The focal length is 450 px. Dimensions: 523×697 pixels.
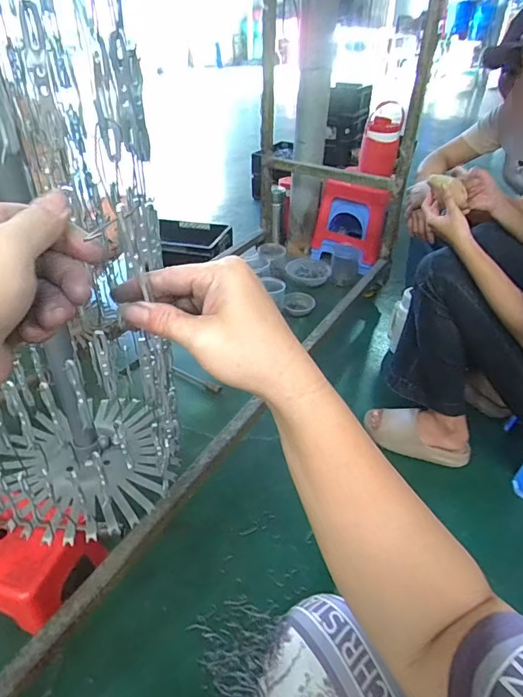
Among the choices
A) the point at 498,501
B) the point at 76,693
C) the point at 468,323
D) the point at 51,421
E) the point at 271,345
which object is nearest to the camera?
the point at 271,345

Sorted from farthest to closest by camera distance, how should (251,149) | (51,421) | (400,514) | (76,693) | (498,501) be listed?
(251,149), (498,501), (76,693), (51,421), (400,514)

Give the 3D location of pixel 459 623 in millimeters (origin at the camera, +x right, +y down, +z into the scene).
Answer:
(123, 171, 276)

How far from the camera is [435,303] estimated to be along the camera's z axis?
90.1 centimetres

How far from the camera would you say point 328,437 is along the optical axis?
0.865 ft

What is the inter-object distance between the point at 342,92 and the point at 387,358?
1411 mm

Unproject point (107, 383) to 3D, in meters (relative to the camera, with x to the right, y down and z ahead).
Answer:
(-0.205, 0.047, 0.593)

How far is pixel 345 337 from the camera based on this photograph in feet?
4.73

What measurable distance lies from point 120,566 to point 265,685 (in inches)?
13.81

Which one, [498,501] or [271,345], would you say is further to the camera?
[498,501]

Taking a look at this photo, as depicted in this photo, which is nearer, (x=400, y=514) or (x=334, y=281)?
(x=400, y=514)

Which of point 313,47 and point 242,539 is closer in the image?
point 242,539

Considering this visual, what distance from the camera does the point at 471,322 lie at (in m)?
0.87

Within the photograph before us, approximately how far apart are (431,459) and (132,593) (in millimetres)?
703

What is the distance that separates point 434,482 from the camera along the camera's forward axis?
1.03 m

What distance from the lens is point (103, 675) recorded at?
685mm

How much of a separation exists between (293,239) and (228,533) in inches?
52.06

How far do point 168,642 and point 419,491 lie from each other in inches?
24.41

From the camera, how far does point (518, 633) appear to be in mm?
255

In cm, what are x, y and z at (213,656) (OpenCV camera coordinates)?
(-7.7, 49.0, 70.8)

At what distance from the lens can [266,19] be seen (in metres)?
1.36

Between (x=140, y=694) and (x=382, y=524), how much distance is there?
0.62 meters

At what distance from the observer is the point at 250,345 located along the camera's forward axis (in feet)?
0.82
